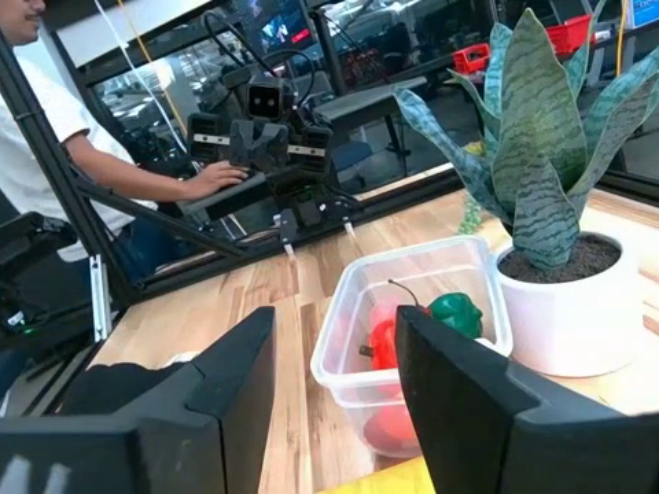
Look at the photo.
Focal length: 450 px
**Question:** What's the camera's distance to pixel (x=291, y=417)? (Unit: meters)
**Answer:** about 0.376 meters

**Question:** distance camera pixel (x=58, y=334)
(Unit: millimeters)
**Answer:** about 794 millimeters

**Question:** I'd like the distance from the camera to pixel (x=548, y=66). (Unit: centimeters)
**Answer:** about 22.8 centimeters

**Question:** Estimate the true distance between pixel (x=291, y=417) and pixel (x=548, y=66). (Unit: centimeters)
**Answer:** about 31.1 centimeters

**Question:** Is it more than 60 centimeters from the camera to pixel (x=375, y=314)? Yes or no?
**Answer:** no

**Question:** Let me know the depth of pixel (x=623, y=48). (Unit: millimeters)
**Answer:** about 2357 millimeters

